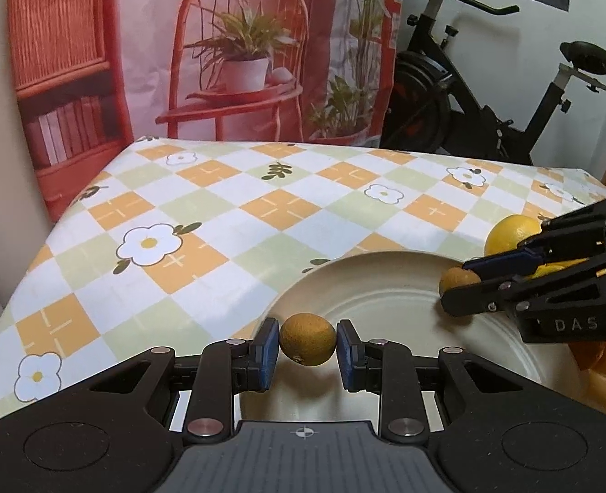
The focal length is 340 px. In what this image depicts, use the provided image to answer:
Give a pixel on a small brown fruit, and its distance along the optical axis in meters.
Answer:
[307,338], 0.148 meters

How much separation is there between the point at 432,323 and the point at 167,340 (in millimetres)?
167

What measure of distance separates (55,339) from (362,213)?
27.9 cm

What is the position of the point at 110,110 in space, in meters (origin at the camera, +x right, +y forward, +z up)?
(-0.372, 0.546, 0.261)

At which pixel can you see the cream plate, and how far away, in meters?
(385,303), 0.217 meters

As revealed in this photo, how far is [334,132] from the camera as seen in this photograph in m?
1.123

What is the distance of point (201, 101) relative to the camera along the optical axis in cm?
70.9

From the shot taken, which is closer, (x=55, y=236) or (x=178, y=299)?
(x=178, y=299)

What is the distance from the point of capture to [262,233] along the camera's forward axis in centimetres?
28.4

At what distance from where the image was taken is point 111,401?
6.2cm

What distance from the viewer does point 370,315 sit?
20.9 centimetres

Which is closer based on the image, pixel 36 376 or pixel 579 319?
pixel 579 319

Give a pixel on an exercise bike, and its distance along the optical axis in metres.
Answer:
(466,124), 1.181 metres

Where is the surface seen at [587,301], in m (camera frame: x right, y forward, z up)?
(0.113, 0.099, -0.022)

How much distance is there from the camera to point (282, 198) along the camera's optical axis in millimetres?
332

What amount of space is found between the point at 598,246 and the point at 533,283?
67mm

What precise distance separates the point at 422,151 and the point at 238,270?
1.319 meters

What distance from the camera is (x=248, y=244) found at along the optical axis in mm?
271

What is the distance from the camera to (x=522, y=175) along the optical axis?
456mm

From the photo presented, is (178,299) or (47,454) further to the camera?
(178,299)
